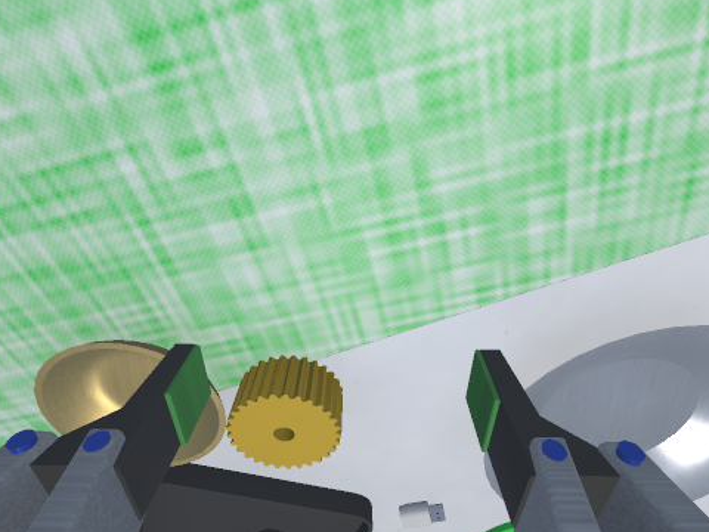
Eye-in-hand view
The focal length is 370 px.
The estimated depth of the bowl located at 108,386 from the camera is 17.8 centimeters.
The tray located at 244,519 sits 23.9 centimeters from the camera.
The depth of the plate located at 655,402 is 18.4 centimeters.
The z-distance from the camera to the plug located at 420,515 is 22.7 centimeters.
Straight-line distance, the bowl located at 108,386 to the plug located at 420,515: 19.1 centimeters.
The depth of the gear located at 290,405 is 15.7 centimeters.
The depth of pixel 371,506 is 23.5 centimeters.
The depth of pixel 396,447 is 20.8 centimeters.
